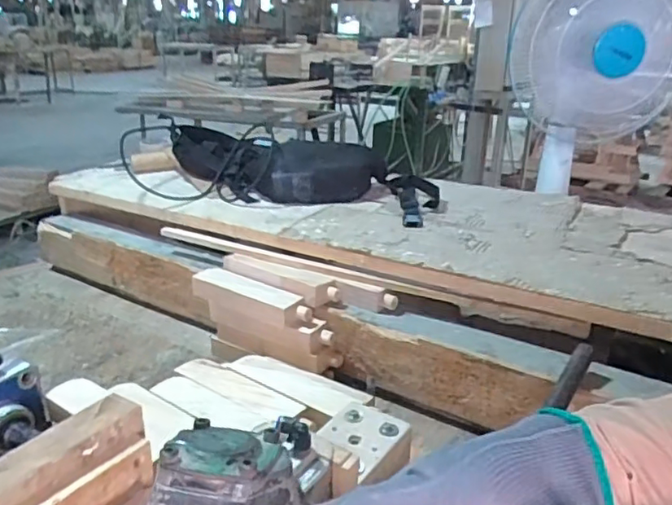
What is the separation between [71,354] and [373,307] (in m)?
0.476

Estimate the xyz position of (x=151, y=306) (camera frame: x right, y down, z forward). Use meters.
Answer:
(-0.339, 0.099, 1.074)

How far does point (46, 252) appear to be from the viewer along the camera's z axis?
124.5 cm

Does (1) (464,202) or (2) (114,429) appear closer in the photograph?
(2) (114,429)

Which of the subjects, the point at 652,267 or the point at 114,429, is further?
the point at 652,267

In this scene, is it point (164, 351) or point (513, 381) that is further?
point (164, 351)

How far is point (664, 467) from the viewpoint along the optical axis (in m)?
0.277

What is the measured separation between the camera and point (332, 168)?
103.9cm

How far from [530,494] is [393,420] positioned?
351 mm

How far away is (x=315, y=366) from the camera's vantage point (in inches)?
31.14

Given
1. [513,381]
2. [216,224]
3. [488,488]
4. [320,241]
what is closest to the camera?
[488,488]

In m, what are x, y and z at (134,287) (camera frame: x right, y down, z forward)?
(-0.373, 0.064, 1.084)

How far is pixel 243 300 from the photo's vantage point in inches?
32.83

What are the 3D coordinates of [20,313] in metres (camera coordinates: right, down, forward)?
(-0.556, 0.107, 1.031)

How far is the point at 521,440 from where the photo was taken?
0.277 metres

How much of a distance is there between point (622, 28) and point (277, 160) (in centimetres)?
92.0

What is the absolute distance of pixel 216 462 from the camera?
10.03 inches

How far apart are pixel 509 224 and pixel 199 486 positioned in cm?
77.6

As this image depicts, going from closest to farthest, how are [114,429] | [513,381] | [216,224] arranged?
1. [114,429]
2. [513,381]
3. [216,224]

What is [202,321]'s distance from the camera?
3.280 ft

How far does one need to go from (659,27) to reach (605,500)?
82.89 inches

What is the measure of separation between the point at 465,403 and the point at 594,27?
1.289 meters

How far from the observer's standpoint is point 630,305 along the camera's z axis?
66.6cm
